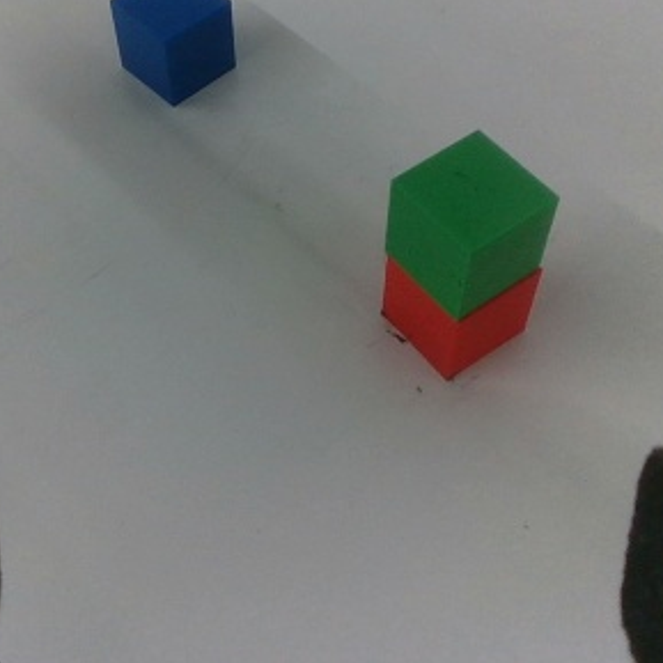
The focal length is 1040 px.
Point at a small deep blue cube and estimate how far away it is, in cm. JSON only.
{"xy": [173, 12], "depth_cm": 58.3}
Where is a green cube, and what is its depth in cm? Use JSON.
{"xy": [473, 209], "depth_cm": 42.4}
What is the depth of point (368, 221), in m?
0.552
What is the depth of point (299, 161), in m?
0.578
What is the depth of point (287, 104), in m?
0.605
